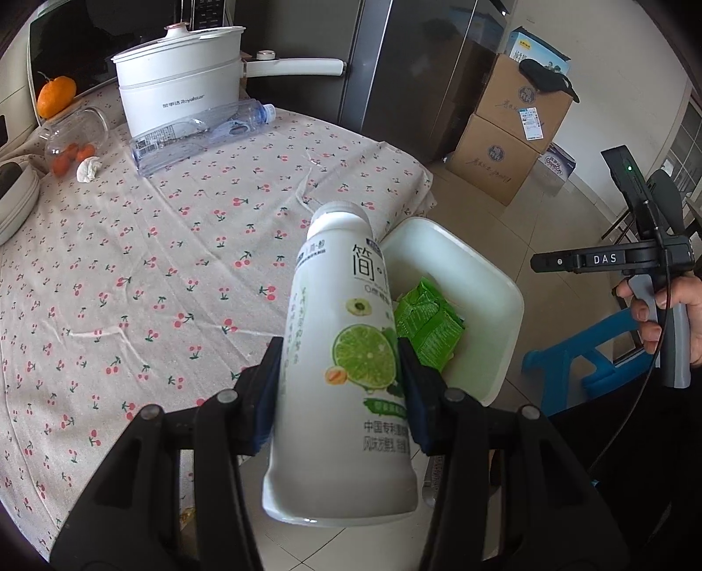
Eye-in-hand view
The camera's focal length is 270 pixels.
1. What's the front-to-back distance from the cherry-print tablecloth at <153, 263> to the white pot at <175, 96>, relative to the camera? Give it in cm.
5.4 cm.
2. From where the camera stands, is the white lime-drink bottle at <346, 373> or the point at <354, 129> closer?
The white lime-drink bottle at <346, 373>, by the look of it.
3. Let me check the distance from the white lime-drink bottle at <346, 373> to the white pot at <175, 96>. Give it in cm.
That's roughly 41.8 cm.
4. Camera-to-white trash bin at <504, 290> range? Give it in cm.
About 35.1 cm.
5. Distance from camera to the point at <151, 95> minus distance to the point at <338, 356>: what is it? Give it in cm.
by 16.8 cm
6. Could you tell me how far apart the white trash bin at <504, 290> and the cherry-print tablecloth at <153, 263> really are? Give it in cm.
About 44.9 cm, straight-line.
7. The point at <219, 162> is how far from the camera? Give it in cm.
The depth is 31.7 cm.
